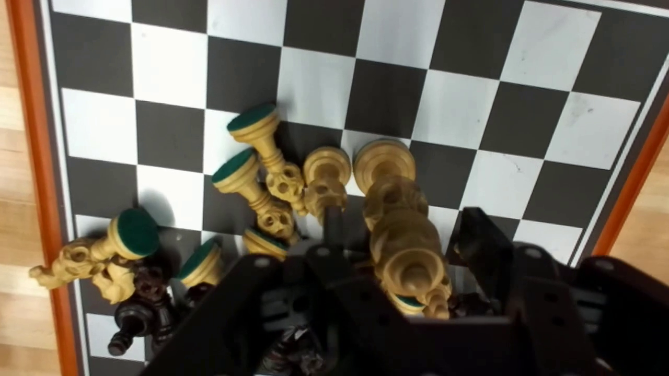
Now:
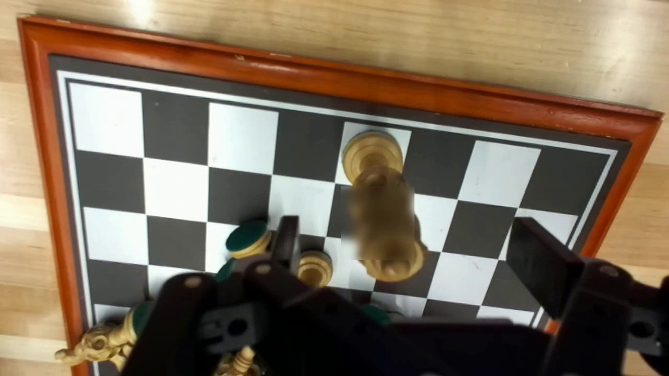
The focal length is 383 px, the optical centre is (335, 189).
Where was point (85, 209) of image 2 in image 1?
[64, 90]
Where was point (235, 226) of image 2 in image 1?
[237, 114]
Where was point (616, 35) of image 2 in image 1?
out of view
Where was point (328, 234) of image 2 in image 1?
[346, 125]
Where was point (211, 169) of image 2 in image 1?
[211, 38]
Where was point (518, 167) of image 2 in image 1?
[573, 37]
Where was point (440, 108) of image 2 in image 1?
out of view
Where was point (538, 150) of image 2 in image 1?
[598, 14]
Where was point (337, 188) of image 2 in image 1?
[359, 65]
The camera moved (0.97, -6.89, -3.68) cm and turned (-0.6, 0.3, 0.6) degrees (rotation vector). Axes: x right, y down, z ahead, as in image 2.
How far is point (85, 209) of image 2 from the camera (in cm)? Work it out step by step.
Same point in image 1: (64, 90)
Lens distortion: small
Without the rotation = (64, 90) rotated by (0.6, -0.3, -0.6) degrees = (59, 88)
Parallax in y = 88 - 209 = -121 px
Pixels from centre = 88 - 189 = -101 px
Depth = (focal length * move down - pixels from centre * move ahead) / parallax = (383 * (-6.89) - (-101) * (-3.68)) / (-121) = (-2638.87 - 371.68) / (-121) = -3010.55 / (-121) = 24.9 cm
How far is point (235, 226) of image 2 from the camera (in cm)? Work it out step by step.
Same point in image 1: (237, 114)
Lens distortion: small
Without the rotation = (237, 114) rotated by (0.6, -0.3, -0.6) degrees = (234, 111)
Parallax in y = 111 - 226 = -115 px
Pixels from centre = 111 - 189 = -78 px
Depth = (focal length * move down - pixels from centre * move ahead) / parallax = (383 * (-6.89) - (-78) * (-3.68)) / (-115) = (-2638.87 - 287.04) / (-115) = -2925.91 / (-115) = 25.4 cm
